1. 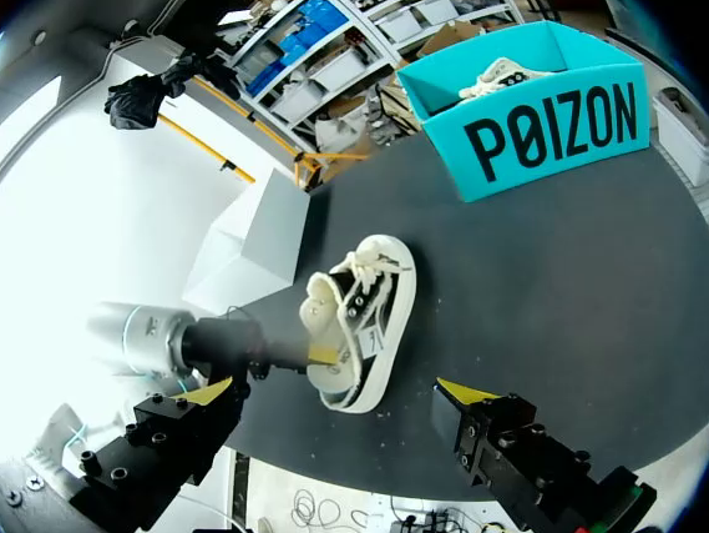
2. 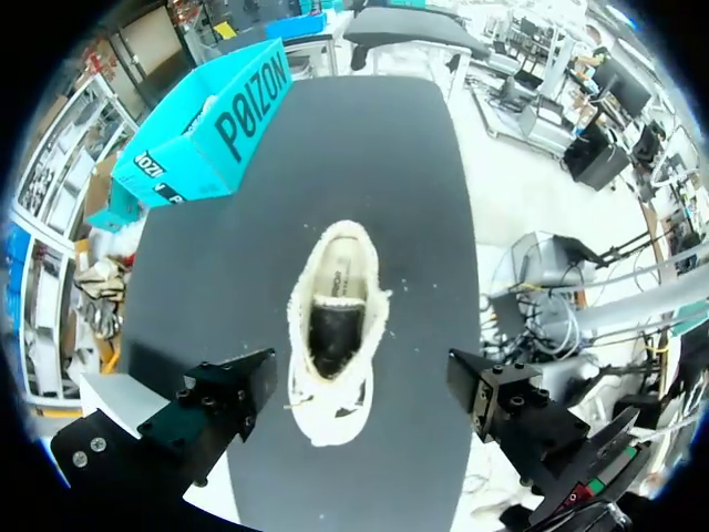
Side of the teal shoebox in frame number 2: left.
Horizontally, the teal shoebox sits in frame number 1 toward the right.
